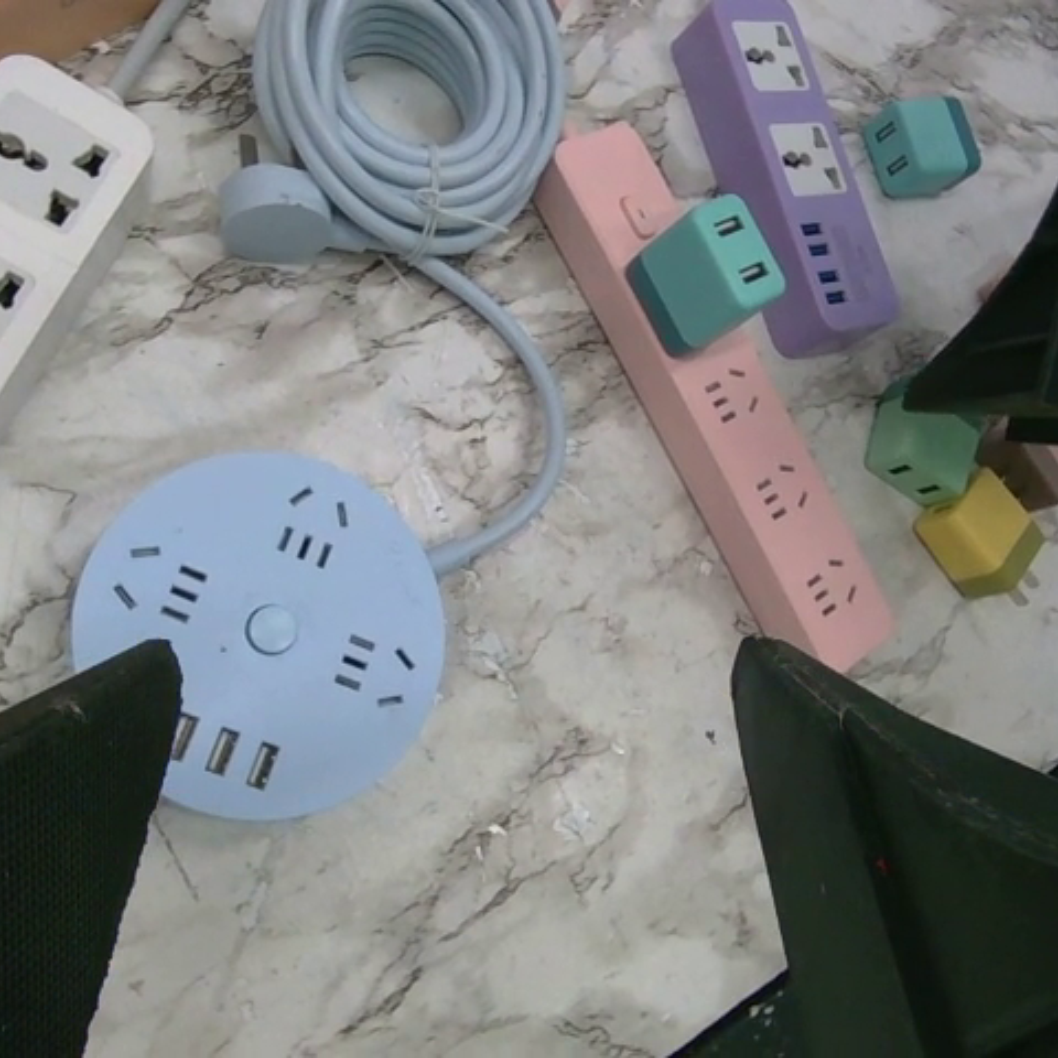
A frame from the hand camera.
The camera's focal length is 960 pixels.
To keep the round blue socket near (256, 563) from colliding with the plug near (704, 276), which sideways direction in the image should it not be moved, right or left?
right
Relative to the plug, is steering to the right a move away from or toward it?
toward
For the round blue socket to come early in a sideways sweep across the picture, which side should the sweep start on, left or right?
left
